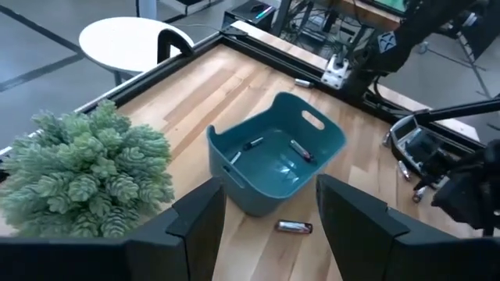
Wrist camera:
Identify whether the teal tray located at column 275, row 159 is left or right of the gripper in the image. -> Right for the teal tray located at column 275, row 159.
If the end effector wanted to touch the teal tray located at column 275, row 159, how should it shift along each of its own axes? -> Move 1.2 inches to the right, 4.8 inches down and 12.2 inches forward.
